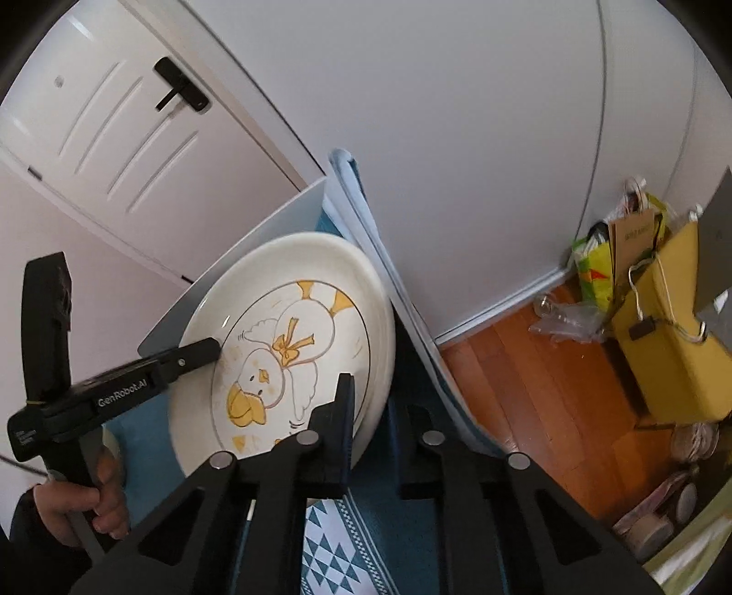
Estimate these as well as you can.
Operator: Find the real distance, not the image one, between the surface at [547, 410] and the surface at [442, 130]. (in cm)
Robot: As the crow flies, the surface at [547, 410] to the surface at [442, 130] is 72.0 centimetres.
Operator: Find the real distance, not the image one, between the surface at [220, 285] and the surface at [491, 310]. (in cm)
Robot: As the crow flies, the surface at [220, 285] to the surface at [491, 310] is 76.6 centimetres.
Operator: Find the real distance, not the image one, between the surface at [202, 162] and the surface at [210, 197]. (in cm)
Robot: As the crow flies, the surface at [202, 162] to the surface at [210, 197] is 18.6 centimetres.
Operator: Looking at this photo, what's the depth of the surface at [442, 130], in cm?
Robot: As far as I can tell, the surface at [442, 130] is 34.8 centimetres from the camera.
Operator: How far away from the viewer does the surface at [491, 310] sit, in cm?
Robot: The surface at [491, 310] sits 77.8 centimetres from the camera.
Operator: Range to the surface at [547, 410], in cm?
Robot: From the viewpoint of this photo, the surface at [547, 410] is 62.0 centimetres away.
Operator: Give me the depth of the surface at [210, 197]. (in cm)
Robot: From the lens, the surface at [210, 197] is about 107.3 centimetres away.
Operator: The surface at [220, 285] or the surface at [487, 424]: which one is nearer the camera?
Robot: Checking the surface at [220, 285] against the surface at [487, 424], the one with less depth is the surface at [220, 285].
